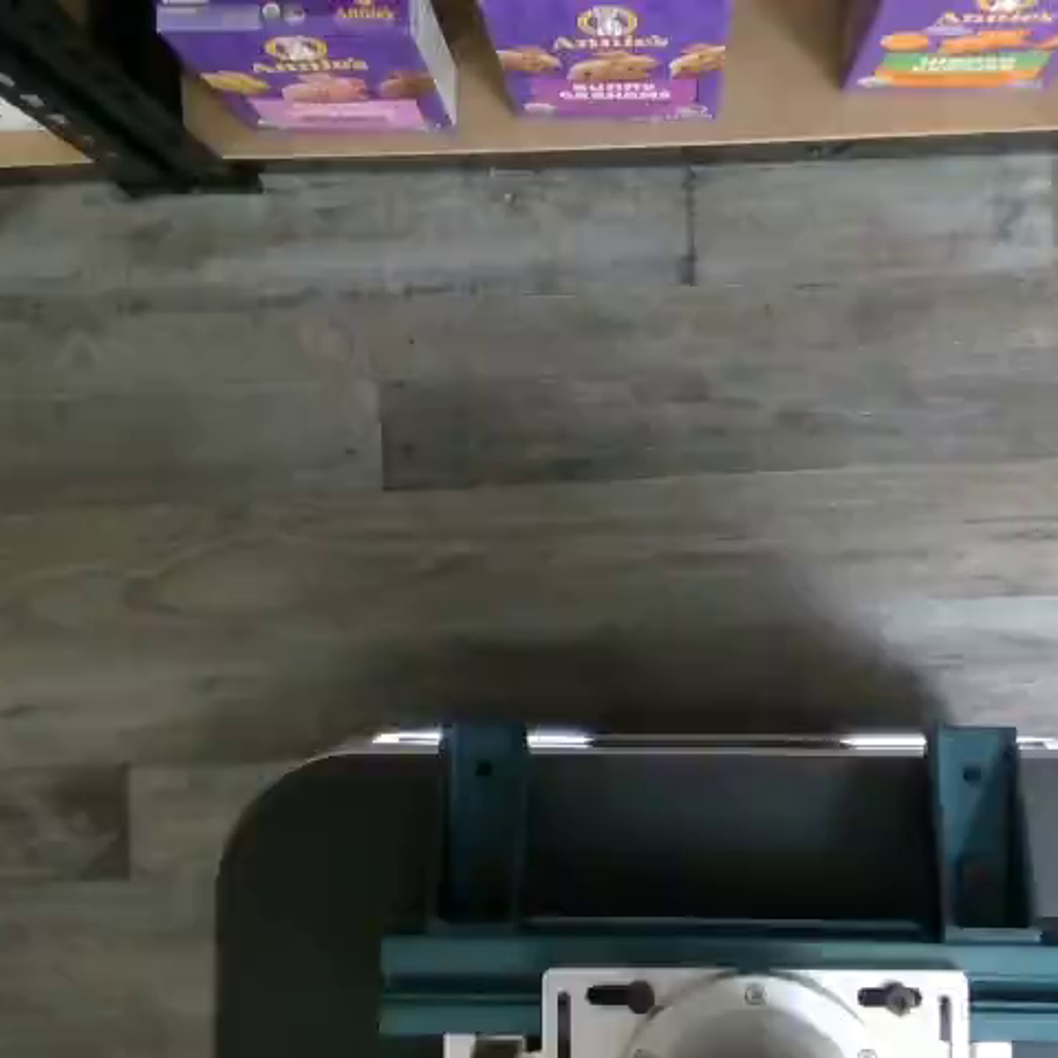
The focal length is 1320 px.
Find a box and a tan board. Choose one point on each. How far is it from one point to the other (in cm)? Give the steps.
Box: at (646, 60), depth ≈ 81.0 cm
Tan board: at (783, 54), depth ≈ 92.3 cm
Difference in the image plane ≈ 10.6 cm
Depth difference = 92.3 - 81.0 = 11.3 cm
Straight-line distance = √(difference in the image plane² + depth difference²) = √(10.6² + 11.3²) = 15.5 cm
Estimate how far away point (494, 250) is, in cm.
99.4
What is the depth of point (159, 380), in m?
1.001
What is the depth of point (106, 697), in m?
0.998
